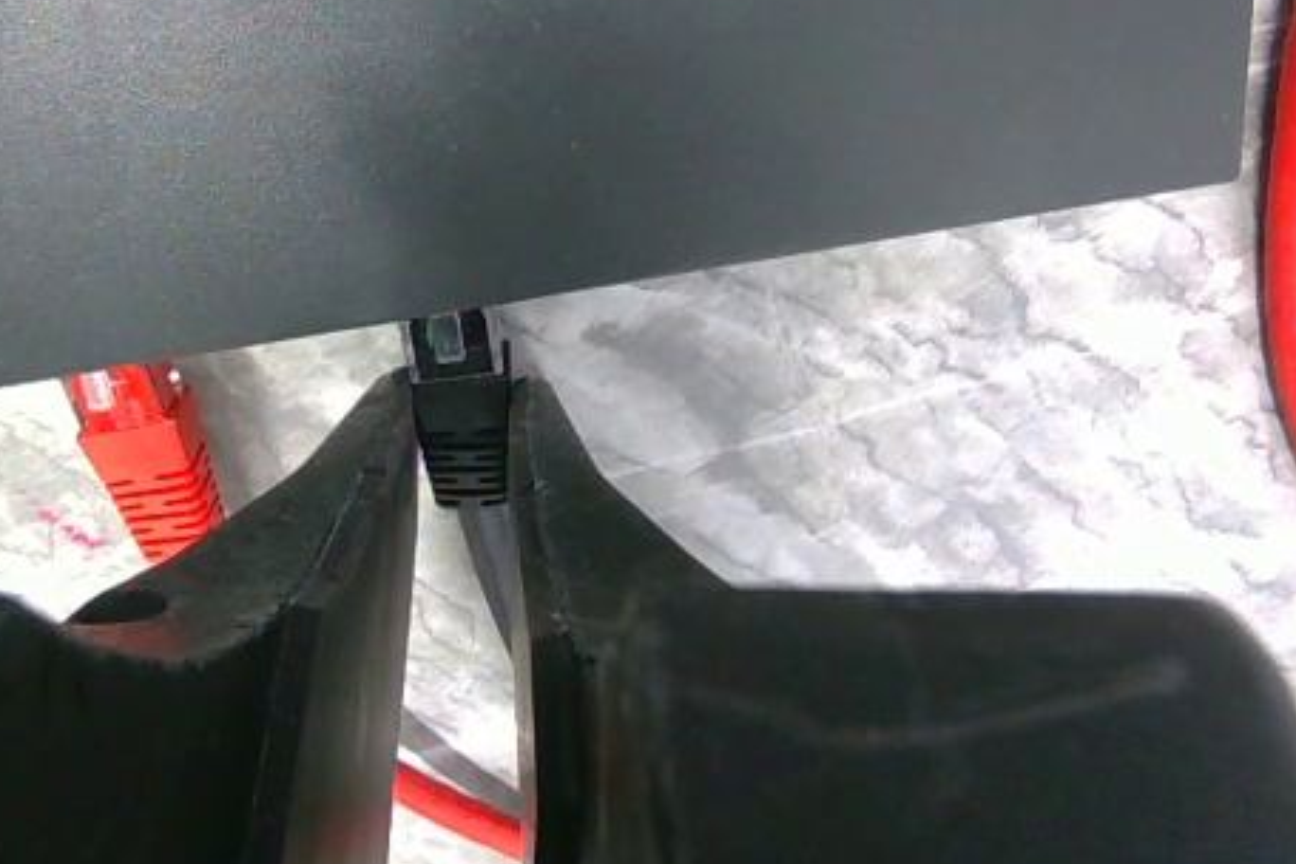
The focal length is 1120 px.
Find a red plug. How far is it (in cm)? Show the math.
Position in the image: (143, 441)
Edge pixels: (100, 473), (204, 446)
Size in pixels = sqrt((204 - 100)^2 + (473 - 446)^2) = 107 px
Physical size ≈ 1.4 cm
Depth = focal length * physical size / size in pixels = 1120 * 1.4 / 107 = 14.7 cm
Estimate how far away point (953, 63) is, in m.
0.111
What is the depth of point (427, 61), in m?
0.112
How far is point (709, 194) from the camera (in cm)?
11.7
